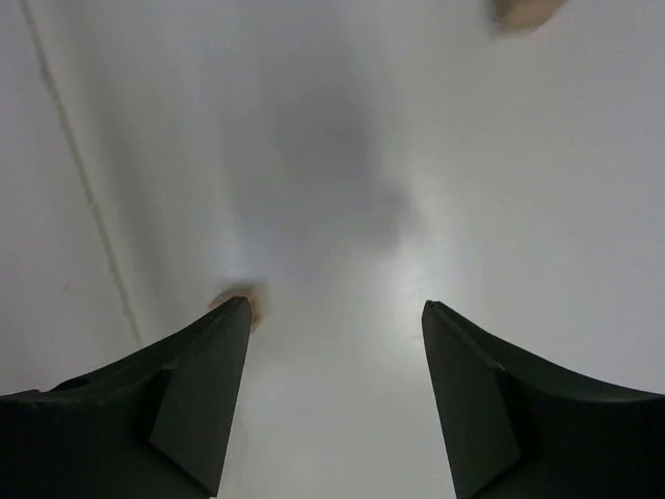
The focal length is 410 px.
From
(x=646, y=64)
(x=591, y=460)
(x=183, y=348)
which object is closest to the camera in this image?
(x=591, y=460)

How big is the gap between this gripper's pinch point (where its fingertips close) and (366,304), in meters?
0.18

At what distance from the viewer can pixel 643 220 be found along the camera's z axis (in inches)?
11.66

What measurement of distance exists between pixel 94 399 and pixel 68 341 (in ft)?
1.13

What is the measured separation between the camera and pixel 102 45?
296mm

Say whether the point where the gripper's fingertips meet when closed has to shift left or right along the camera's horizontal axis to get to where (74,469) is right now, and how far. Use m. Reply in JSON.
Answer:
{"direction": "left", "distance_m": 0.034}

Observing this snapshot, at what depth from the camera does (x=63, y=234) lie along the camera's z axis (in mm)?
323

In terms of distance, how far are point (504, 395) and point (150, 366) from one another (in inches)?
2.84

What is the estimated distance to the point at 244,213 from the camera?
315 mm

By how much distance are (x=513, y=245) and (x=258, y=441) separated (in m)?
0.27

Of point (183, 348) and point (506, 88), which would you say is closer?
point (183, 348)

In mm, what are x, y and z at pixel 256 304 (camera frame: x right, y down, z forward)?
(-68, 40, 329)

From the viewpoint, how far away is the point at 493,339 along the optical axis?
105 millimetres

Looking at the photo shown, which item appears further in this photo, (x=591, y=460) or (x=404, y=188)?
(x=404, y=188)

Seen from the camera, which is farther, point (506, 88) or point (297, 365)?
point (297, 365)

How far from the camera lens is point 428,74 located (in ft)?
0.94

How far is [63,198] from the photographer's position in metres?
0.32

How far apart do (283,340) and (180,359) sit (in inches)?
9.76

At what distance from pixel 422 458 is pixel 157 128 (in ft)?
1.13

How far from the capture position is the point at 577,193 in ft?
0.97

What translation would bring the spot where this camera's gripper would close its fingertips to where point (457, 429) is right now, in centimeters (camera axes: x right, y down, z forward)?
(3.5, 2.6, -3.8)

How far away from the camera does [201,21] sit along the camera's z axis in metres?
0.29

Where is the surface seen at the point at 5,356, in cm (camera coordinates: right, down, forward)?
(-28.8, 8.7, 34.9)

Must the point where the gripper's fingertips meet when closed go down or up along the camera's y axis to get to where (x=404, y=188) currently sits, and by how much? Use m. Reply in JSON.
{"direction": "up", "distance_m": 0.070}

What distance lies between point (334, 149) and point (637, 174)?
0.22 meters

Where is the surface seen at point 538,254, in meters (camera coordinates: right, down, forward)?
(0.150, 0.000, 0.307)

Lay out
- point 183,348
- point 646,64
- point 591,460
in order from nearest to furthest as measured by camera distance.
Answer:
point 591,460, point 183,348, point 646,64
